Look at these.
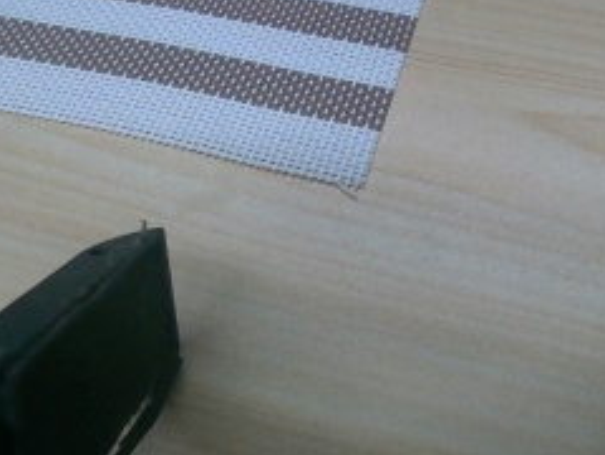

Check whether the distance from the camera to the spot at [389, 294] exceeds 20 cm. No
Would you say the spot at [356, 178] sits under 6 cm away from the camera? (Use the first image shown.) No
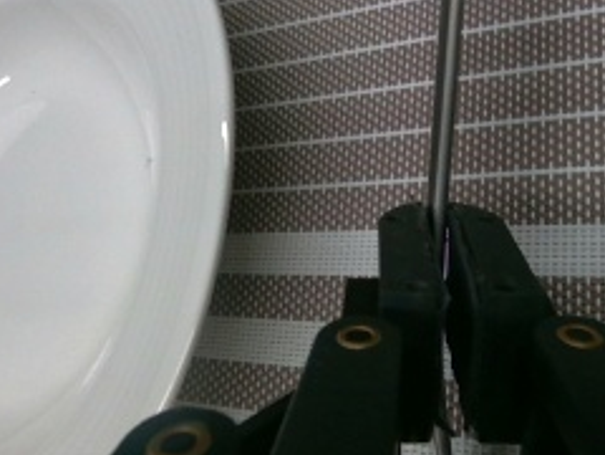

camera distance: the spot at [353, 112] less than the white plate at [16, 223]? Yes
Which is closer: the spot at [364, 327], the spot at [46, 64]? Closer: the spot at [364, 327]
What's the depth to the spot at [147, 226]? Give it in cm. 16.1 cm, roughly.
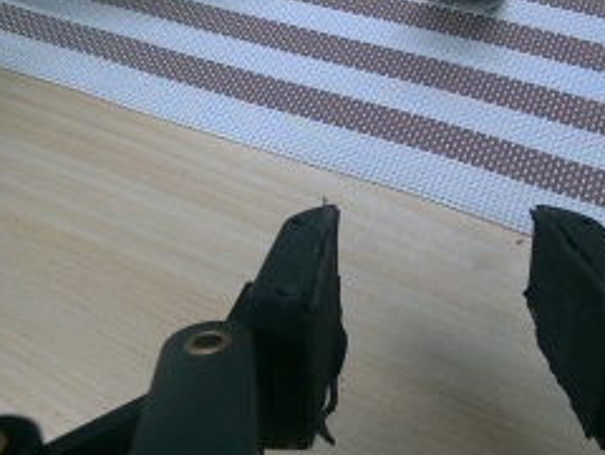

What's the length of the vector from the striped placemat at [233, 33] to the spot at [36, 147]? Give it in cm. I get 7.2 cm.
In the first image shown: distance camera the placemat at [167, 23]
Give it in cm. It's 13.7 cm away.
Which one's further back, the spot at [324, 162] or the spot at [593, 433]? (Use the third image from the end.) The spot at [324, 162], it's more distant.
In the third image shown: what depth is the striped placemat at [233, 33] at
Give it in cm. I'd say 18.9 cm.
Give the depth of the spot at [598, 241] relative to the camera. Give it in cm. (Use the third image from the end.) Somewhere near 9.9 cm.
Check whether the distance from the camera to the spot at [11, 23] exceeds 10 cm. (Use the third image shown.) Yes
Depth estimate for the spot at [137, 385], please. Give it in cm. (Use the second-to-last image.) Approximately 11.8 cm.
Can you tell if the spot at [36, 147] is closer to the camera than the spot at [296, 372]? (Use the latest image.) No
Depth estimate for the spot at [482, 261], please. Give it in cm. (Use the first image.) The depth is 10.1 cm.
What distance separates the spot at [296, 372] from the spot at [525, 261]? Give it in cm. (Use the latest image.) My estimate is 8.4 cm.
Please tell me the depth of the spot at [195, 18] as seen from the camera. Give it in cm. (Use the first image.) I'd estimate 13.7 cm.
